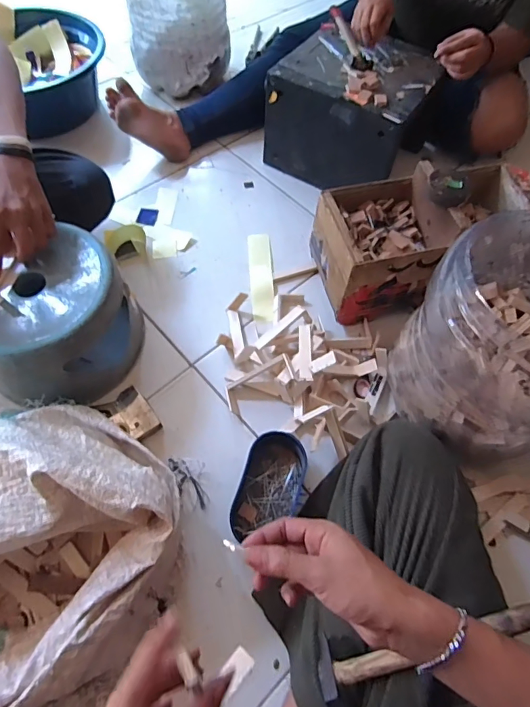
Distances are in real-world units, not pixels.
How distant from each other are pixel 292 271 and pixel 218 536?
463mm

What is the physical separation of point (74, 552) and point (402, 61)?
98.6cm

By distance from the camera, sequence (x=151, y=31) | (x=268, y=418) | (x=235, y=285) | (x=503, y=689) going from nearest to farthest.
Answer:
(x=503, y=689) < (x=268, y=418) < (x=235, y=285) < (x=151, y=31)

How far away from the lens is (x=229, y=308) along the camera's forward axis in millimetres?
785

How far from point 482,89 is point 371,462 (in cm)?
81.2

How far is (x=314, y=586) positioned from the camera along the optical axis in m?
0.376

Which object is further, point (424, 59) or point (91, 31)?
point (91, 31)

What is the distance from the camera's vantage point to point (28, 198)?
0.593 m

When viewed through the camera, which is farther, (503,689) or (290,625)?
(290,625)

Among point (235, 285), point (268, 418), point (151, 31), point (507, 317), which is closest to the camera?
point (507, 317)

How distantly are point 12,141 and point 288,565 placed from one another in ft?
2.066

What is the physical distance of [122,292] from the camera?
0.667 meters

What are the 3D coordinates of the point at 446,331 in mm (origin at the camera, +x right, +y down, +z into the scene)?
(204, -26, 503)

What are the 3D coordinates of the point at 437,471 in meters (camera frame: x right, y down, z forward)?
(0.210, 0.142, 0.556)

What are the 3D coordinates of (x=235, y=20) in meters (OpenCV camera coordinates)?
(-0.085, -0.954, 1.228)

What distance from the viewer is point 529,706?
0.340 metres

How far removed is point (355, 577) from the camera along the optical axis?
14.55 inches

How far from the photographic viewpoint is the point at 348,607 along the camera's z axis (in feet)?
1.195

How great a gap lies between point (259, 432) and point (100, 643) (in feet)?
1.049

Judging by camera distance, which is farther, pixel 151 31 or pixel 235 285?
pixel 151 31

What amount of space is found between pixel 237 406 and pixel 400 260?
0.335 metres

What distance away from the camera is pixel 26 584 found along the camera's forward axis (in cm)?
59.0

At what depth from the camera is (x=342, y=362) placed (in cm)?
74.5
